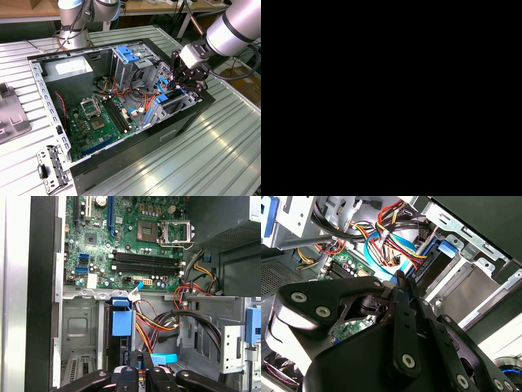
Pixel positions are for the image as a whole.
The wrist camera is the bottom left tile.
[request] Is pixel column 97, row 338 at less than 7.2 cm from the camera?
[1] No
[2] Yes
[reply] [1] No
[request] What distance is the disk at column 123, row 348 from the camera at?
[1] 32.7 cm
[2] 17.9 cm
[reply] [2] 17.9 cm
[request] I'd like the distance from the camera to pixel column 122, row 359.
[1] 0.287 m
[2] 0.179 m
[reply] [2] 0.179 m
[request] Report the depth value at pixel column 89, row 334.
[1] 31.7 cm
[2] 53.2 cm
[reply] [1] 31.7 cm
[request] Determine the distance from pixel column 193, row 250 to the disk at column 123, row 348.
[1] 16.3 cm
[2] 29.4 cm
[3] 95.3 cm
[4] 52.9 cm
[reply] [2] 29.4 cm
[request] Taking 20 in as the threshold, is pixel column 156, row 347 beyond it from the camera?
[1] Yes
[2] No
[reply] [2] No
